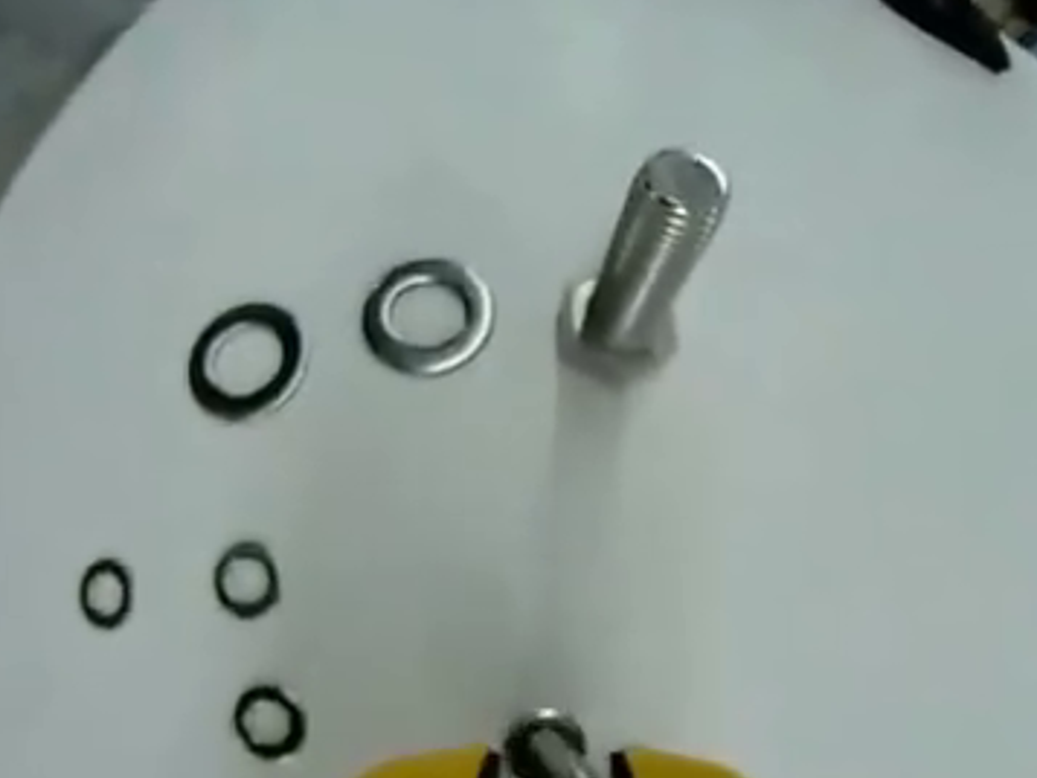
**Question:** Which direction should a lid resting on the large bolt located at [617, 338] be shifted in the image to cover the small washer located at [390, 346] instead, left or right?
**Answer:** left

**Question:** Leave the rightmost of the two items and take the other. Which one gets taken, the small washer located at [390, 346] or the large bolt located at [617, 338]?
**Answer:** the small washer

